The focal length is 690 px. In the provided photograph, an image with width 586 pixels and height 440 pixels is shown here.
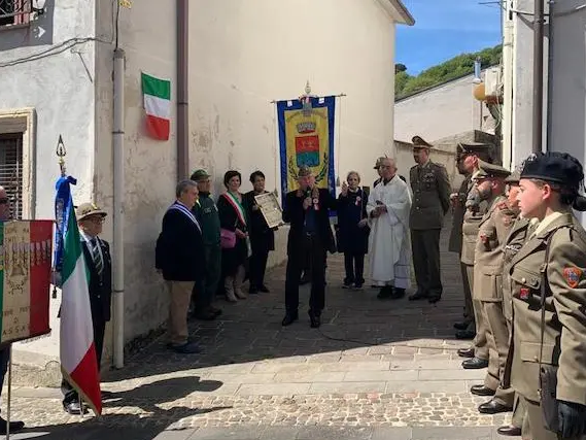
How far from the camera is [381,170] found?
890 cm

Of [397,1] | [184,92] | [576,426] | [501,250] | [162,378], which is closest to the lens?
[576,426]

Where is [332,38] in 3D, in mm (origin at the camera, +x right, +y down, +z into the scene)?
(829, -3843, 14566)

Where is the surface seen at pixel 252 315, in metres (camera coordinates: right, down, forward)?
(-0.50, 1.19, 8.52)

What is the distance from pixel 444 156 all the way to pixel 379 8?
506 centimetres

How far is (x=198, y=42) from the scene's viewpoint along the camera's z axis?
29.1 ft

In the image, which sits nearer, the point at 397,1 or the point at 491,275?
the point at 491,275

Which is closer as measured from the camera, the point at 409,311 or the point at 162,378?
the point at 162,378

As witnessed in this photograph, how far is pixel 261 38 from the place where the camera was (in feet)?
36.0

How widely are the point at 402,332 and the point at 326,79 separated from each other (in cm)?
785

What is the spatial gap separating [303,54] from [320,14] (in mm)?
1453

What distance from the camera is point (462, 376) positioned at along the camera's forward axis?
599cm

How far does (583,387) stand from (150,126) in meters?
5.65

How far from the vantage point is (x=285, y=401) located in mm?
5707

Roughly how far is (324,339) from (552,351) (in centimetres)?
445

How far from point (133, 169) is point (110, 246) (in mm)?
893

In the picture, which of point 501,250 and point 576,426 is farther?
point 501,250

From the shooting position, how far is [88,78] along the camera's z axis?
6.76m

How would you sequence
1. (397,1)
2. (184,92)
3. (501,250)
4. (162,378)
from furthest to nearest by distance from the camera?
1. (397,1)
2. (184,92)
3. (162,378)
4. (501,250)

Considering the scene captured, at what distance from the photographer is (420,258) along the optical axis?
8.65 m

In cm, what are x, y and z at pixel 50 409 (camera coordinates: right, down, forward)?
(-213, 167, 605)

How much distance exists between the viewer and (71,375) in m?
5.34

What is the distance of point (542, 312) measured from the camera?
10.4 ft
